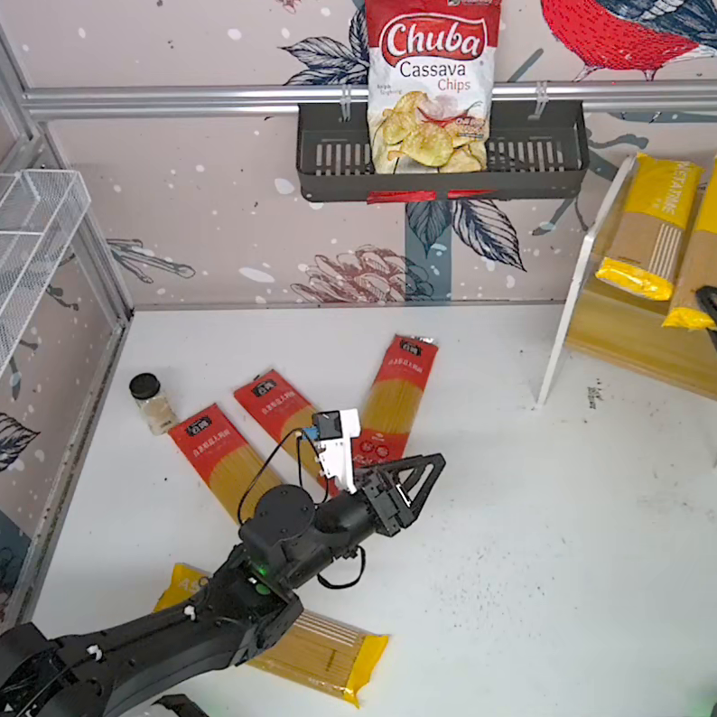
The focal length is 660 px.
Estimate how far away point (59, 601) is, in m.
0.912
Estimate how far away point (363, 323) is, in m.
1.258
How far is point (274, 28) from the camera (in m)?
0.903
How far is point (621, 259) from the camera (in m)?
0.784
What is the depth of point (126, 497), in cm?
99.8
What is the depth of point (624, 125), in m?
1.018
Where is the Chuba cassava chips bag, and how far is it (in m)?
(432, 49), 0.855 m
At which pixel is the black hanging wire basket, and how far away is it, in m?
(537, 150), 0.959 m
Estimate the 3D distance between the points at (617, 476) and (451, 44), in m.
0.660
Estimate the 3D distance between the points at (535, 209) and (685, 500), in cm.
53.3
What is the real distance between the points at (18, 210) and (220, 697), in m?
0.699
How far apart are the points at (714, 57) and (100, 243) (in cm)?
103.3
